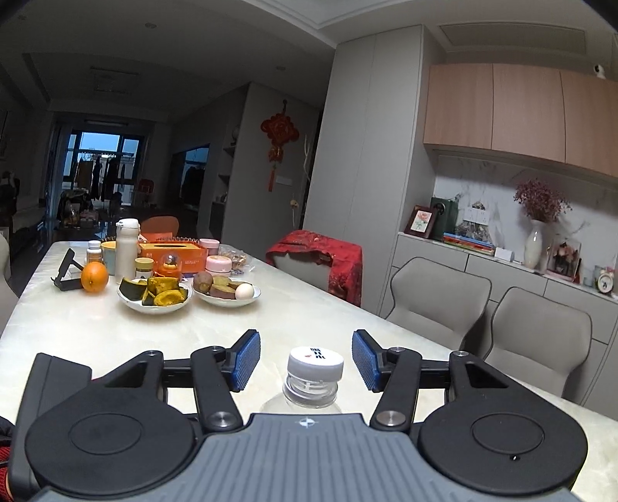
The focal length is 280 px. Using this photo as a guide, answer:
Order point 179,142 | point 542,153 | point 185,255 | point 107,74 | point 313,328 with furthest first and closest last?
point 179,142 > point 107,74 > point 542,153 > point 185,255 > point 313,328

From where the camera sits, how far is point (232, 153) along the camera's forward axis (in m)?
3.168

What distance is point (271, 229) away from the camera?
351.3cm

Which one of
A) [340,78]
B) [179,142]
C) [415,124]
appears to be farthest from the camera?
[179,142]

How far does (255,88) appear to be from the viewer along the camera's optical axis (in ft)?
9.392

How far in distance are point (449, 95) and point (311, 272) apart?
1.315m

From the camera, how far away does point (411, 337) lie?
67.0 cm

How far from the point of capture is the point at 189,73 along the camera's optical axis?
269.6 cm

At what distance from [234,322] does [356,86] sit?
1.820 m

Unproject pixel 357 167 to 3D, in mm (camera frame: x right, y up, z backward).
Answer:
(323, 631, -1724)

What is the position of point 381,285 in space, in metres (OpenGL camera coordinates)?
(0.425, -0.101, -1.614)

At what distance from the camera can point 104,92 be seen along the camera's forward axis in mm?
3172

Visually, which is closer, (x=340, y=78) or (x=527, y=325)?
(x=527, y=325)

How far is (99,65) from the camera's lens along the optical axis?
7.324 ft

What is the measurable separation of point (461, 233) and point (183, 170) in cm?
428.8

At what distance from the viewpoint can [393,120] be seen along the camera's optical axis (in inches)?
59.60

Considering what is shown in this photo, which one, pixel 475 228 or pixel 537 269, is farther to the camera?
pixel 475 228

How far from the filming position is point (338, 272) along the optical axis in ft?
4.041

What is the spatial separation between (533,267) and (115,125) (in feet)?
20.957

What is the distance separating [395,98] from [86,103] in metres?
5.373

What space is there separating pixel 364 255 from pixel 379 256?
0.340 feet

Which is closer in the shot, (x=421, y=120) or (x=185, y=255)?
(x=185, y=255)

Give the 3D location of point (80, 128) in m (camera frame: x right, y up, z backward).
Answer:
(-4.331, 2.687, -3.776)
